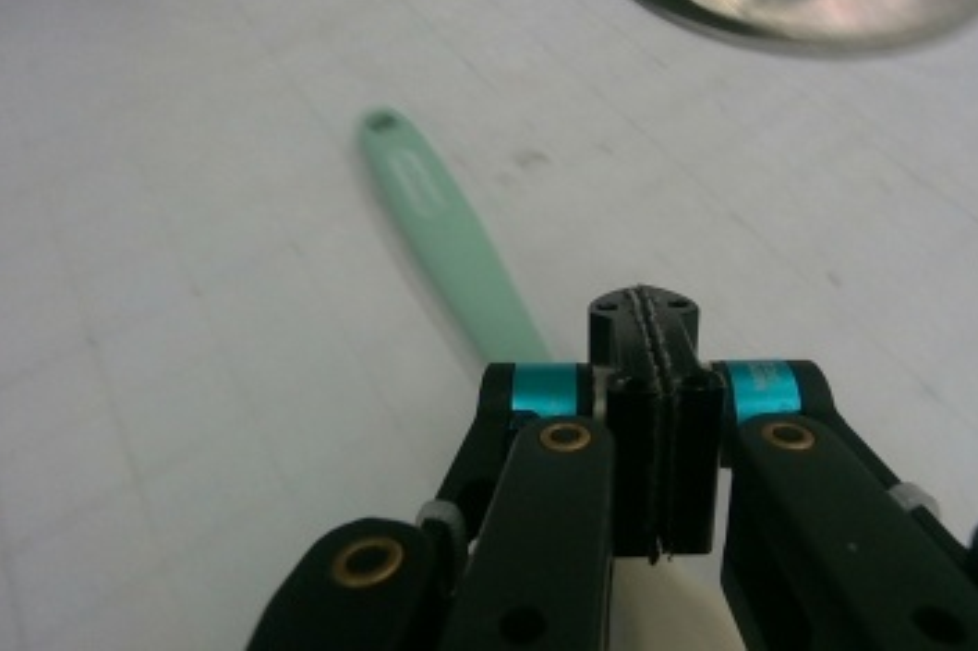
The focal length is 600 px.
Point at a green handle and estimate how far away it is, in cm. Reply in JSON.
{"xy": [422, 198], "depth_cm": 15.3}
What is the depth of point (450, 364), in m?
0.128
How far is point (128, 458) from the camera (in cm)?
11.8
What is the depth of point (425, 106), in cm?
17.3
